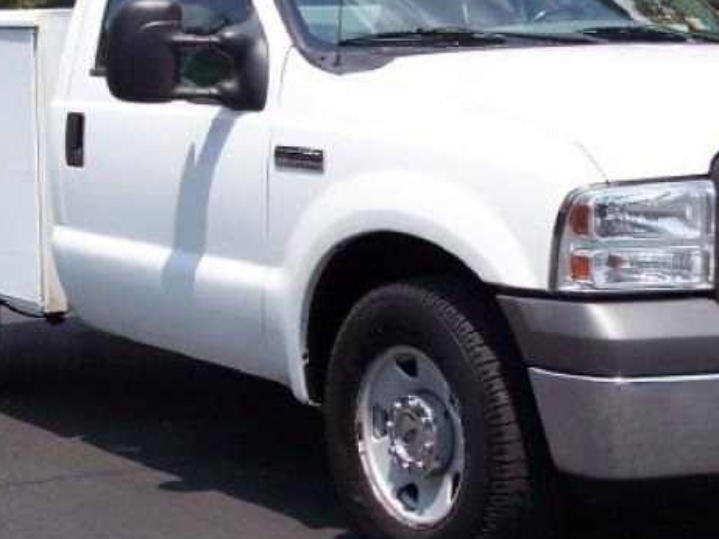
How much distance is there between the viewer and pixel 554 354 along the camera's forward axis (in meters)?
4.41

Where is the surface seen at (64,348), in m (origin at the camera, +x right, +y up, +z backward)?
(-1.56, -0.42, -9.07)

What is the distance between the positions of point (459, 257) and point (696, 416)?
81 centimetres

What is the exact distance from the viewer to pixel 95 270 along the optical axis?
20.8 ft

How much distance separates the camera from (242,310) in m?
5.60

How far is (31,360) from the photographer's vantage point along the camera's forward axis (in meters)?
8.77

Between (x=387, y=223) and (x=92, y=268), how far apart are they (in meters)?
1.81

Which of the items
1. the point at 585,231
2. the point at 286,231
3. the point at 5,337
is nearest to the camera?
the point at 585,231

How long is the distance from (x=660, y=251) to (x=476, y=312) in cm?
61

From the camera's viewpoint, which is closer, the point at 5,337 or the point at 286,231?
the point at 286,231

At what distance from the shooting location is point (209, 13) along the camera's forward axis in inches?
234

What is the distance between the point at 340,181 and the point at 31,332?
477 cm

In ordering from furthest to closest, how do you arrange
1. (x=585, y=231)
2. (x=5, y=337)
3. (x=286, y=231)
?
(x=5, y=337)
(x=286, y=231)
(x=585, y=231)

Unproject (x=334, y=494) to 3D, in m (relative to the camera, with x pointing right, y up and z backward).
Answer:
(-0.09, -0.82, -6.17)

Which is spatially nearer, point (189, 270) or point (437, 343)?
point (437, 343)

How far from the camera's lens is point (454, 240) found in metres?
4.68

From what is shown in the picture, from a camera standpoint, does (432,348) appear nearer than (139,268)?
Yes

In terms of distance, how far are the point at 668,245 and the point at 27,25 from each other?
3244 mm

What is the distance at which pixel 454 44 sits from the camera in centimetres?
544

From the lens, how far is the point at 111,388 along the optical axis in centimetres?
806

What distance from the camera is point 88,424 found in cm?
735

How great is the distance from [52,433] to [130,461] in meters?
0.64

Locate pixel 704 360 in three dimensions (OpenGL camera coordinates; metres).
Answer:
(0.89, -0.24, -4.34)
